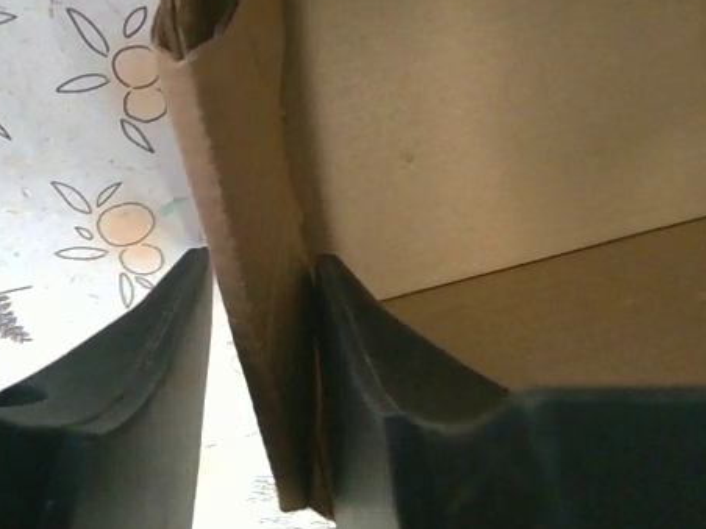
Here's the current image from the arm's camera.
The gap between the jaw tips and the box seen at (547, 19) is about 8 centimetres.
